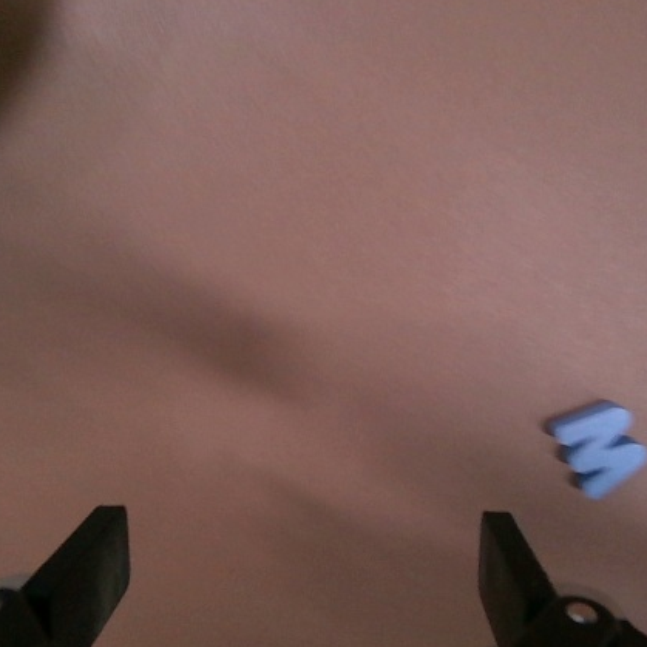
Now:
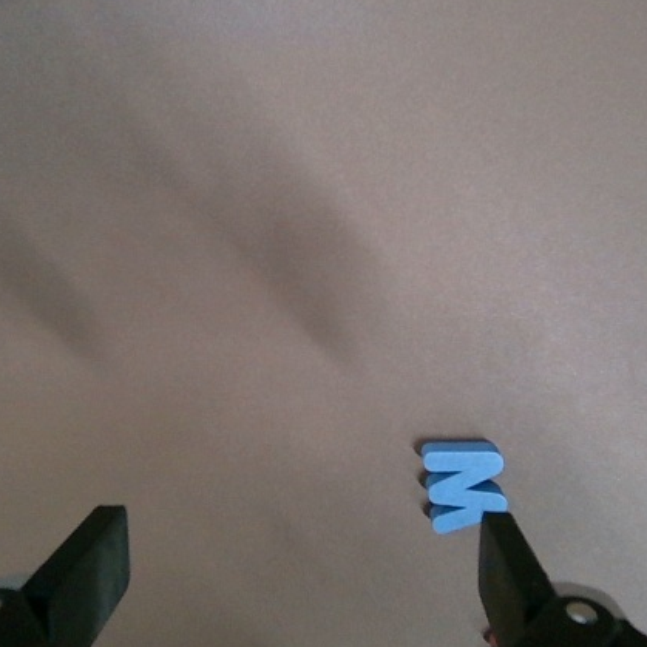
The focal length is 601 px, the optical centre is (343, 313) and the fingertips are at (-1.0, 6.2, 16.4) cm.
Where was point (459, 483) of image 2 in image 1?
[596, 447]
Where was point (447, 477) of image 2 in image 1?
[582, 446]
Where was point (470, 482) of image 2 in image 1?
[605, 443]
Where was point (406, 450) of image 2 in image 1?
[536, 432]
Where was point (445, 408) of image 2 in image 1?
[557, 385]
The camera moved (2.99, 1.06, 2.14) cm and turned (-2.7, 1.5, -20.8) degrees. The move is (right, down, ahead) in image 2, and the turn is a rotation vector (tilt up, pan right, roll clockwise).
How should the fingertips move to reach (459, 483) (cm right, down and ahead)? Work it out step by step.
Match in image 1: (596, 447)
Lens distortion: small
With the camera's turn undone = (596, 447) rotated by (2.7, -1.5, 20.8) degrees = (518, 493)
Parallax in x = 518 - 459 = 59 px
Pixels from centre = 518 - 343 = 175 px
Depth = (focal length * move right - pixels from centre * move ahead) / parallax = (601 * 2.99 - 175 * 2.14) / 59 = (1796.99 - 374.5) / 59 = 1422.49 / 59 = 24.1 cm
Right of the camera = (x - centre x) * depth / focal length = (459 - 343) * 24.1 / 601 = 4.7 cm
Down from the camera = (y - centre y) * depth / focal length = (483 - 313) * 24.1 / 601 = 6.8 cm
Offset = (right, down, depth) - fingertips = (4.7, 6.8, 24.1) - (-1.0, 6.2, 16.4) = (5.7, 0.6, 7.7) cm
If I closed now, would that point be between the fingertips? no
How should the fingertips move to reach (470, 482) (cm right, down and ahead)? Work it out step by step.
Match in image 1: (605, 443)
Lens distortion: small
With the camera's turn undone = (605, 443) rotated by (2.7, -1.5, 20.8) degrees = (527, 493)
Parallax in x = 527 - 470 = 57 px
Pixels from centre = 527 - 343 = 184 px
Depth = (focal length * move right - pixels from centre * move ahead) / parallax = (601 * 2.99 - 184 * 2.14) / 57 = (1796.99 - 393.76) / 57 = 1403.23 / 57 = 24.6 cm
Right of the camera = (x - centre x) * depth / focal length = (470 - 343) * 24.6 / 601 = 5.2 cm
Down from the camera = (y - centre y) * depth / focal length = (482 - 313) * 24.6 / 601 = 6.9 cm
Offset = (right, down, depth) - fingertips = (5.2, 6.9, 24.6) - (-1.0, 6.2, 16.4) = (6.2, 0.7, 8.2) cm
If I closed now, would that point be between the fingertips? no
